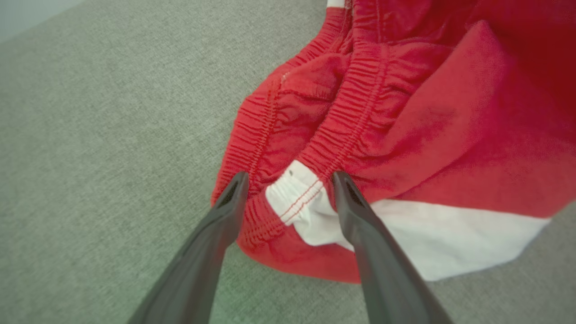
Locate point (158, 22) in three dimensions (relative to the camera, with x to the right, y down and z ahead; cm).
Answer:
(-9.0, -9.3, 14.9)

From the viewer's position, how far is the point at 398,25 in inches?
4.82

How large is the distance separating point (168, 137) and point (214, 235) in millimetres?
68

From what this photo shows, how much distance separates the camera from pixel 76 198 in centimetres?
10.2

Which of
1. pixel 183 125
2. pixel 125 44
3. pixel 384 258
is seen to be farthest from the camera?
pixel 125 44

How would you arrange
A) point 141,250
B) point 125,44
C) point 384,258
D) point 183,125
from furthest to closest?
point 125,44
point 183,125
point 141,250
point 384,258

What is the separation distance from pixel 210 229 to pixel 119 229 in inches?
2.26

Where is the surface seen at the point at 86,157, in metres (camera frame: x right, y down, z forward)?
(-0.103, 0.001, 0.109)

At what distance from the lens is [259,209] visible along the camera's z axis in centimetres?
9.8

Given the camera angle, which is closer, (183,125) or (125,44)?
(183,125)

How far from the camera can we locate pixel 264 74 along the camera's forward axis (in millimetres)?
133

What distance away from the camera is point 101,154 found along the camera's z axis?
110 millimetres

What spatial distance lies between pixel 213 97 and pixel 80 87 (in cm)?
8.2

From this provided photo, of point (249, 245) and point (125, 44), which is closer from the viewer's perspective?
point (249, 245)

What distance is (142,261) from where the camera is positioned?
0.309 ft

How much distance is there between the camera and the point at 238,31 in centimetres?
14.8

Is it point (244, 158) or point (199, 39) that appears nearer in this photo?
point (244, 158)

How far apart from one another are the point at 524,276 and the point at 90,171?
0.229 m

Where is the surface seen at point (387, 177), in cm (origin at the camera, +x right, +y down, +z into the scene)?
(4.5, 1.0, 9.8)

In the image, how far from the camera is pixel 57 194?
102 millimetres

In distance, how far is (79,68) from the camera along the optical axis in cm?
13.1

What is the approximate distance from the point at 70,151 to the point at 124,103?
3.7cm
